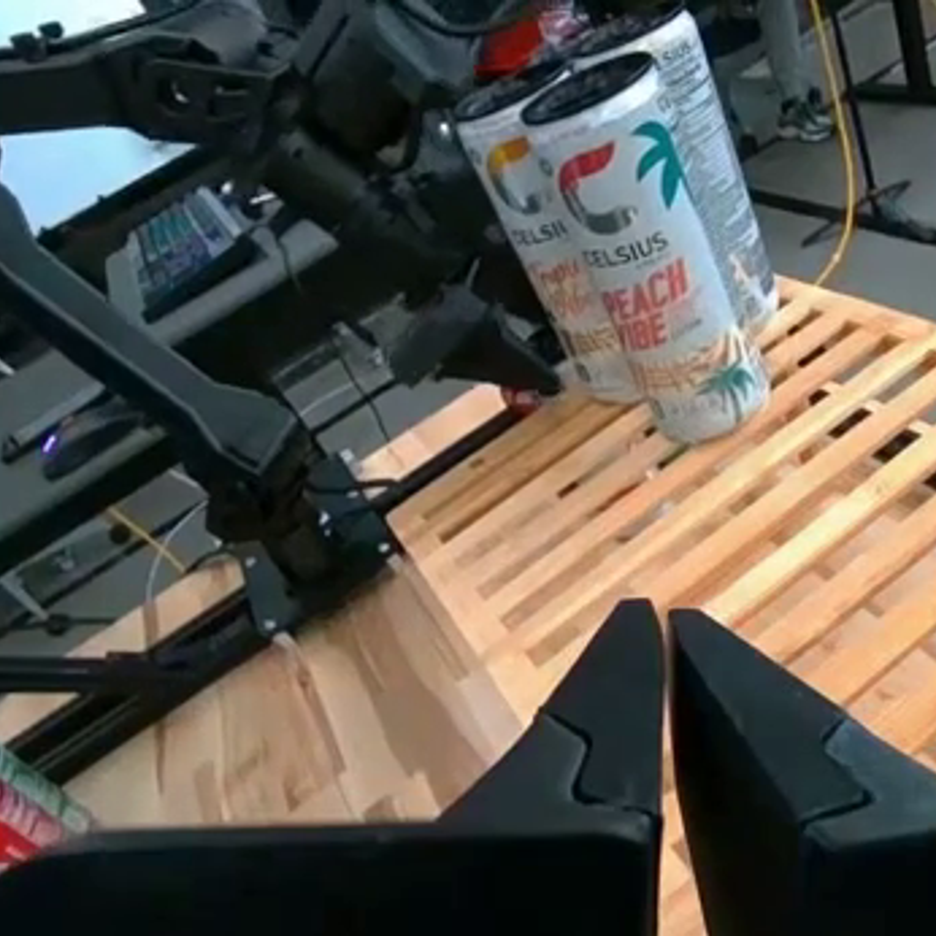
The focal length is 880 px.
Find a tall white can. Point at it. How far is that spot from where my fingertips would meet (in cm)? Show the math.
Where the fingertips would meet: at (683, 636), depth ≈ 10.9 cm
Tall white can: at (512, 174), depth ≈ 38.3 cm
Forward = object depth − fingertip depth = 38.3 − 10.9 = 27.4 cm
Right of the fingertips ≈ -4.8 cm
Down from the fingertips ≈ -15.5 cm
Straight-line distance = √(forward² + right² + down²) = √(27.4² + (-4.8)² + (-15.5)²) = 31.8 cm
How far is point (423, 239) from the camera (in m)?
0.492
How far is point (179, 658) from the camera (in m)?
0.700
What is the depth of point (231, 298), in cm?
100.3
